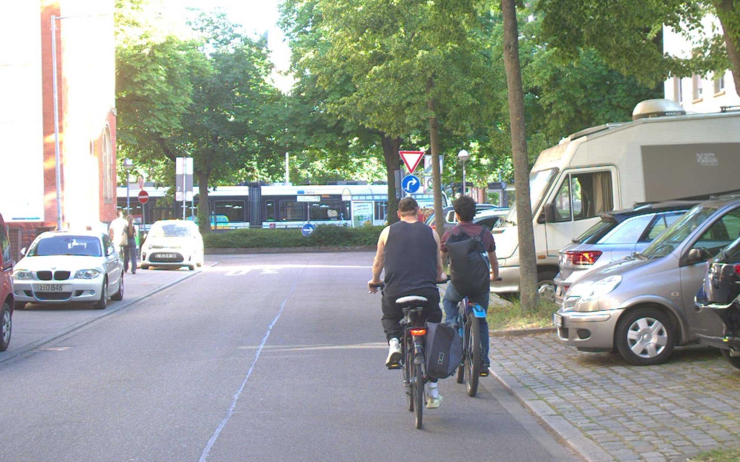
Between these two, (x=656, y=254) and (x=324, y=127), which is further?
(x=324, y=127)

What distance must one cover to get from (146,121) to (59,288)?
3217 cm

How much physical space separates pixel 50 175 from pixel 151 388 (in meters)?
30.7

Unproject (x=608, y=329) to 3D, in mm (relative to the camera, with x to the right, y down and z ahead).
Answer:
(2321, 956, 14457)

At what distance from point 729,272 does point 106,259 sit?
663 inches

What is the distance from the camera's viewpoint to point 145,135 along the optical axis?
57093 mm

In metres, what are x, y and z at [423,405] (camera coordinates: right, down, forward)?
(0.41, 1.32, 11.27)

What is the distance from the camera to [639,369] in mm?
14723

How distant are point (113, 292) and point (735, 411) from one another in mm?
16880

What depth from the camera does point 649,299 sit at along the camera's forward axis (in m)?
14.4

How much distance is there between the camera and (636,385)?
13.5 meters

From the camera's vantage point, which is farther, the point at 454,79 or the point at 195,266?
the point at 195,266

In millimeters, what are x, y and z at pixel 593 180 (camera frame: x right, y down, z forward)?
(3530, -787, 23484)

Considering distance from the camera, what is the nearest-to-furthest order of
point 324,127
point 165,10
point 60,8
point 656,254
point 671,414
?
point 671,414
point 656,254
point 60,8
point 165,10
point 324,127

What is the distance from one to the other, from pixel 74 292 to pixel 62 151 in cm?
1827

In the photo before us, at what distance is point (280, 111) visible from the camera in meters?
65.7

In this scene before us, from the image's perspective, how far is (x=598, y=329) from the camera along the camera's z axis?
14529 mm

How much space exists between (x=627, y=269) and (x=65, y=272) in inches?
542

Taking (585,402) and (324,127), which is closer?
(585,402)

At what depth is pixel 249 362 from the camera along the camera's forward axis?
16550 mm

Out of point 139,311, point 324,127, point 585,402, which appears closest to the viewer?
point 585,402

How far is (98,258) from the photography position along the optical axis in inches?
1070

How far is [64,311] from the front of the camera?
26371 mm
